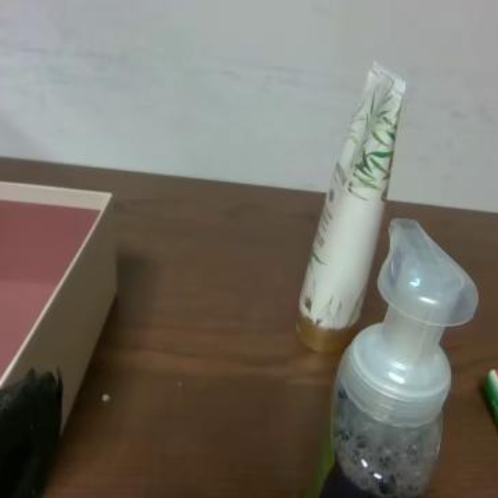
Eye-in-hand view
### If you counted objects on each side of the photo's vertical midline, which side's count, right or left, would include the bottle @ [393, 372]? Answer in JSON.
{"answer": "right"}

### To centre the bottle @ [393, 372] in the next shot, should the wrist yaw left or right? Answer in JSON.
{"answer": "right"}

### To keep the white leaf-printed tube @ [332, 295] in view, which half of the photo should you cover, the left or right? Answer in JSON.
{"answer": "left"}

